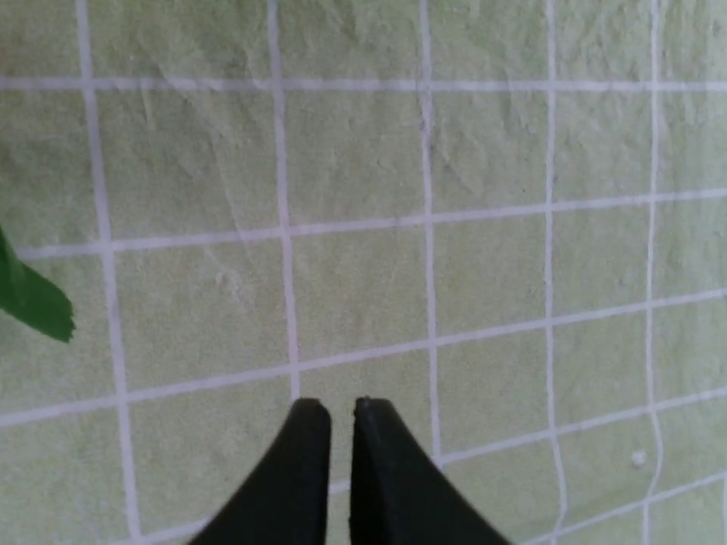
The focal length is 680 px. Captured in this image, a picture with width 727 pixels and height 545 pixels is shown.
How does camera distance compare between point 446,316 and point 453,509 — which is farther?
point 446,316

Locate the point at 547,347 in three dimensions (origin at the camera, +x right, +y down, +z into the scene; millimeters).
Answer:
(63, 26, 240)

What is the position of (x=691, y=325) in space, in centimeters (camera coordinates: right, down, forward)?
(12.7, 2.0, 27.2)

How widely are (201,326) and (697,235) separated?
0.631ft

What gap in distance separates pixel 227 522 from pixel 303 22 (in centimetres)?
14.7

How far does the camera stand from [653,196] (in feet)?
0.84

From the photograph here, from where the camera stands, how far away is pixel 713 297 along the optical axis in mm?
276

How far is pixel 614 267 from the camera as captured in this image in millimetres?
250

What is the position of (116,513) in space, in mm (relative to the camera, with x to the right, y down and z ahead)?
(-65, 64, 178)

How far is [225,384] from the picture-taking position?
0.19 metres

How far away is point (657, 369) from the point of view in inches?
10.46

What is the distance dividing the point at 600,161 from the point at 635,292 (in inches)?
2.01

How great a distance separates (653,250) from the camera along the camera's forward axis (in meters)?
0.26

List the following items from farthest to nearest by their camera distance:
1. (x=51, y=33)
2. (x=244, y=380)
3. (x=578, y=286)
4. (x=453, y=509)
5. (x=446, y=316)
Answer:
(x=578, y=286) → (x=446, y=316) → (x=244, y=380) → (x=51, y=33) → (x=453, y=509)

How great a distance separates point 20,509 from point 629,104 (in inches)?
8.94

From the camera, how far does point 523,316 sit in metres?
0.23

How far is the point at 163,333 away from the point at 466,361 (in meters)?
0.10

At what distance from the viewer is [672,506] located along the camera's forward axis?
0.28 metres

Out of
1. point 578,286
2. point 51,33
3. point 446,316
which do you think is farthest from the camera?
point 578,286

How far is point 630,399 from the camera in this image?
26.1 cm

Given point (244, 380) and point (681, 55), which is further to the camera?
point (681, 55)

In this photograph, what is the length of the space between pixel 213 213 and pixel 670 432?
20.0 cm

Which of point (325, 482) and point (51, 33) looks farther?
point (51, 33)
